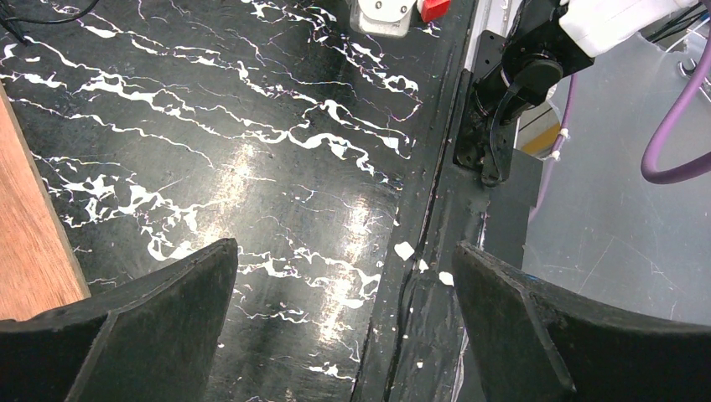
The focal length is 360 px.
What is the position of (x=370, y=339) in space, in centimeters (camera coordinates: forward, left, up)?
(35.2, -2.1, -13.1)

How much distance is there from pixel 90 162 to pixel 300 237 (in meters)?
0.202

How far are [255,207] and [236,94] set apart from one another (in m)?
0.122

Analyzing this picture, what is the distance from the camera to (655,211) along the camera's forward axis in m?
0.477

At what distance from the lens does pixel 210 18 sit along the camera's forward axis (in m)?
0.387

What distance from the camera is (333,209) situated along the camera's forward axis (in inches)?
14.60

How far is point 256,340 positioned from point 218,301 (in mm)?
217

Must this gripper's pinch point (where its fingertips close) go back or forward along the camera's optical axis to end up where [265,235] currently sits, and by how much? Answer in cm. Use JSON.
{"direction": "forward", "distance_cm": 19.8}

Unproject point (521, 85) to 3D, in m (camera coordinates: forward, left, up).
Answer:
(0.352, -0.169, 0.117)

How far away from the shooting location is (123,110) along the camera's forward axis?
0.343 m

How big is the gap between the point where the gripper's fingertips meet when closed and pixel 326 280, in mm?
211

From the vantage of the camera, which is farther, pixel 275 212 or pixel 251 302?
pixel 275 212

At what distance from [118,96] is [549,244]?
48.7 cm

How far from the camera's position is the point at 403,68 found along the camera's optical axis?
0.434 metres

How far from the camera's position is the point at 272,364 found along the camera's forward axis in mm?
322

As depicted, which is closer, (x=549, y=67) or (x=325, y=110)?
(x=549, y=67)

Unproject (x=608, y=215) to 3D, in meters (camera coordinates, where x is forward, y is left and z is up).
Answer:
(0.455, -0.330, -0.014)

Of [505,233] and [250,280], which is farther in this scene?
[505,233]

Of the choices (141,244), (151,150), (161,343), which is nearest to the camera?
(161,343)

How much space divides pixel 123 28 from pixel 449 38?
1.262ft

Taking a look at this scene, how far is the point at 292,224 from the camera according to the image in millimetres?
356

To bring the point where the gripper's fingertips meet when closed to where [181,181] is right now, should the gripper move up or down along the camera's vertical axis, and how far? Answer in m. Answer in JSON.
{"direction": "up", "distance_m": 0.040}

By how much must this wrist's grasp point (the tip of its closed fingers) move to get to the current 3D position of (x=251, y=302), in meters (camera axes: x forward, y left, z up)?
(0.181, 0.087, -0.072)

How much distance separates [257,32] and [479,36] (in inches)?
11.17

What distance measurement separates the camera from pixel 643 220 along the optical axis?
1.537ft

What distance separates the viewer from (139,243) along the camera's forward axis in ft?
1.047

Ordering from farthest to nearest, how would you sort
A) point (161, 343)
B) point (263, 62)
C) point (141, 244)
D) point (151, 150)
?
point (263, 62) → point (151, 150) → point (141, 244) → point (161, 343)
